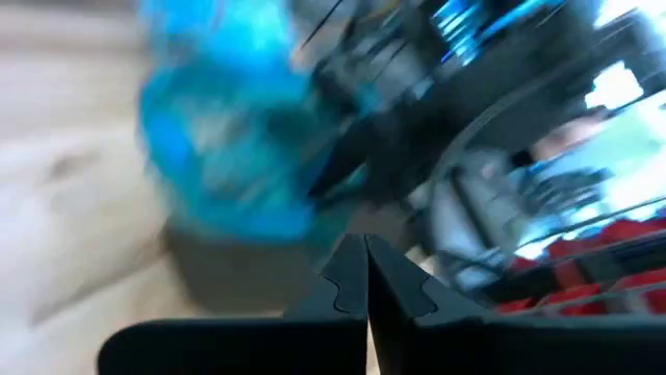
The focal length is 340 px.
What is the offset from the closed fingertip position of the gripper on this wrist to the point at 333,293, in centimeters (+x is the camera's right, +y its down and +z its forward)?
(-1.1, 0.1, -4.4)

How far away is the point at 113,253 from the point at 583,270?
2.207 ft

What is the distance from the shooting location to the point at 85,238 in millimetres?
356

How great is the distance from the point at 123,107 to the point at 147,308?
0.875ft

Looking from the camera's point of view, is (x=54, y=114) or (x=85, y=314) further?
(x=54, y=114)

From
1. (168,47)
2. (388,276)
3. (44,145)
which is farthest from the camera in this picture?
(168,47)

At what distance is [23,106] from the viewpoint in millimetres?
365

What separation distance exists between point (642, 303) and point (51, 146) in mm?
2080

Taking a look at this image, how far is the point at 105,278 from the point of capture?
1.158 ft

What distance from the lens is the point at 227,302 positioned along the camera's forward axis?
0.443m

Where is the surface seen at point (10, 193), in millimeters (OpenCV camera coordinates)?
(-317, 2, 326)

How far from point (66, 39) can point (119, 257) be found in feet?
0.975

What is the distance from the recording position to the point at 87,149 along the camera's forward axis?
39.5 cm

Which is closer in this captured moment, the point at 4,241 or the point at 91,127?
the point at 4,241

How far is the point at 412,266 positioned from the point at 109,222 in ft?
1.337

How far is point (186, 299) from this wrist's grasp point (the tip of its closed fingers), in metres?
0.370

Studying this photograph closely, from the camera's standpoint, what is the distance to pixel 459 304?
0.062 meters

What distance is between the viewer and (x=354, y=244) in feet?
0.307

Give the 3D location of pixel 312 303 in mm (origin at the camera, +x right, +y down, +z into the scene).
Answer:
(-4, 21, 62)

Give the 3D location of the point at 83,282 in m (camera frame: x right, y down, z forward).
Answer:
(-0.256, 0.093, 0.338)

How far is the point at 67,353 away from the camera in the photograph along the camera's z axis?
0.307m

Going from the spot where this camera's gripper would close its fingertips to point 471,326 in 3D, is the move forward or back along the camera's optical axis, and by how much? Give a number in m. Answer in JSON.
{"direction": "back", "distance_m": 0.070}

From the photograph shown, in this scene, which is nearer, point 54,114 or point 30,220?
point 30,220

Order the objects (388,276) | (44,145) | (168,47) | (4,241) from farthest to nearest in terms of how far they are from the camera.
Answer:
(168,47)
(44,145)
(4,241)
(388,276)

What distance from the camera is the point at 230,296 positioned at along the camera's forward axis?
1.475 ft

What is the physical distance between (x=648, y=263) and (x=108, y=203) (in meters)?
0.744

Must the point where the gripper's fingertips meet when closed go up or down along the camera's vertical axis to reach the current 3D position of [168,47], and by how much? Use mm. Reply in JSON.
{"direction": "up", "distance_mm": 228}
